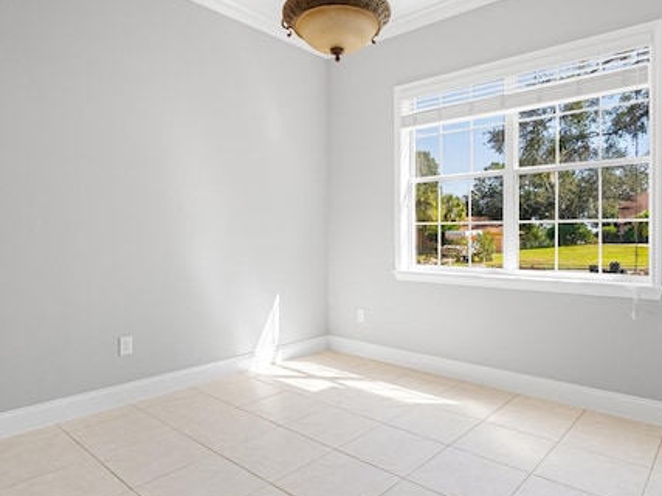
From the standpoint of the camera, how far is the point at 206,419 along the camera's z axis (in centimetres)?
296

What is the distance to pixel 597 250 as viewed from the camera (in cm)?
303

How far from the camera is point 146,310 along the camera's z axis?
332 cm

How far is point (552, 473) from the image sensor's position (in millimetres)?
2226

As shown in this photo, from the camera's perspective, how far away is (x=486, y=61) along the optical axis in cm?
343

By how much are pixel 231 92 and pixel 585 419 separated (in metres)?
3.46

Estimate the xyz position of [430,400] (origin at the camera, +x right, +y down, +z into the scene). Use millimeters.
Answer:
(692, 1057, 3222)

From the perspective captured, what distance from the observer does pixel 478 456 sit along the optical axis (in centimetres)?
241

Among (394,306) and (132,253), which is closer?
(132,253)

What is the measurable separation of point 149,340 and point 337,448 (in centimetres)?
160

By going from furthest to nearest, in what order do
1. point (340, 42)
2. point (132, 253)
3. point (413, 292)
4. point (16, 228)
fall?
1. point (413, 292)
2. point (132, 253)
3. point (16, 228)
4. point (340, 42)

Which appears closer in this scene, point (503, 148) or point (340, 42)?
point (340, 42)

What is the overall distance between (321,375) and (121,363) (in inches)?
58.6

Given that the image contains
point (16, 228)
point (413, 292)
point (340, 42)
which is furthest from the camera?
point (413, 292)

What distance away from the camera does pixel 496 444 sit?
2.55 m

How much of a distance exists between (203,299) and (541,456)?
8.25 ft

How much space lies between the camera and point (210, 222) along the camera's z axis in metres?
3.66

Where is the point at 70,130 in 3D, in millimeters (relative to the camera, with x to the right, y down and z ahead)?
(-1610, -728, 2933)

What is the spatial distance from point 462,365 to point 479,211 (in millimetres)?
1216

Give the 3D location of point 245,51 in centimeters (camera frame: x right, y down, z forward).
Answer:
(-70, -163, 386)

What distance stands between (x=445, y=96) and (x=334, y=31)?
198 cm

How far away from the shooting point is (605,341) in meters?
2.94
